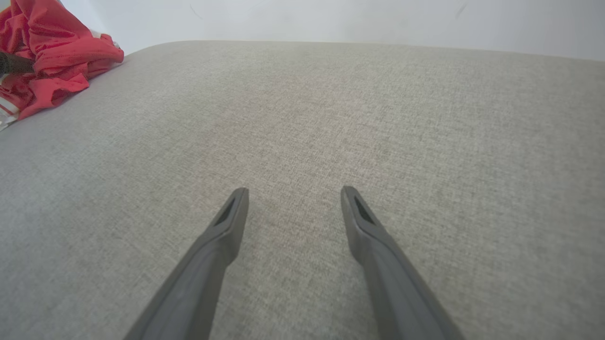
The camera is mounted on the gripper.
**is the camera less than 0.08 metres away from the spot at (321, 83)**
No

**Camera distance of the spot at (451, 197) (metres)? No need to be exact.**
Roughly 0.10 metres

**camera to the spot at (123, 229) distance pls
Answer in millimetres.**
Roughly 118 millimetres

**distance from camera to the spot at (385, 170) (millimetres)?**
Roughly 112 millimetres

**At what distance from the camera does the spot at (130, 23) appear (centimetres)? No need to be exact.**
Roughly 72 centimetres

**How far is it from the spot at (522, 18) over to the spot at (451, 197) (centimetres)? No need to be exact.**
Roughly 37 centimetres

